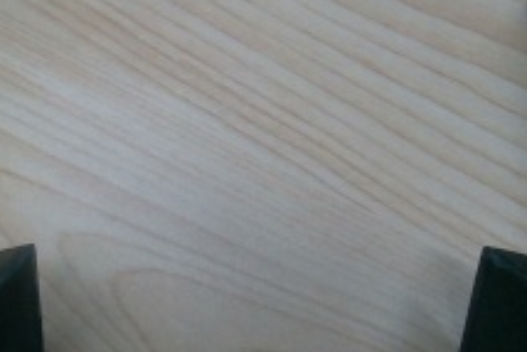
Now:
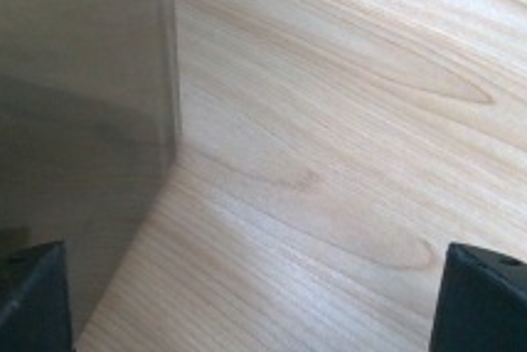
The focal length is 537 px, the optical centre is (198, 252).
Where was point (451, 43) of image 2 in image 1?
out of view
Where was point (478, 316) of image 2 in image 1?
on the gripper
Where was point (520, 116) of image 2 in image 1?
out of view
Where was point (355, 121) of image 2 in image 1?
out of view
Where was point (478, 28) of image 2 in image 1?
out of view
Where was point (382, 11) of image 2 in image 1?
out of view
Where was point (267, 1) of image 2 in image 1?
out of view
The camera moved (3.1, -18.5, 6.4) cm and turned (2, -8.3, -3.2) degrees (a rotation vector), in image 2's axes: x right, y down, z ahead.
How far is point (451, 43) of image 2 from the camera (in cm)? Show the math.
Same point in image 1: out of view, so can't triangulate
Estimated depth ≈ 18.7 cm
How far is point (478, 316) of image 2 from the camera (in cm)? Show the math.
Same point in image 1: it moves with the camera, so can't triangulate
Estimated depth ≈ 8.8 cm
